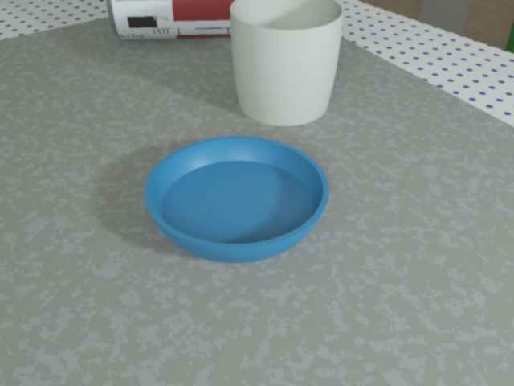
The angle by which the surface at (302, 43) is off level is 90 deg.
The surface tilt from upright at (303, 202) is 90 deg.
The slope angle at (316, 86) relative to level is 85 deg.
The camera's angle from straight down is 52 deg.
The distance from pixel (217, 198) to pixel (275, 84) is 87 mm.
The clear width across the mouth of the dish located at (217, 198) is 89 mm.
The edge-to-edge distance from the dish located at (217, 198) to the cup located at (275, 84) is 37 mm.
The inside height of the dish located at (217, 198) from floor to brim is 12 mm.
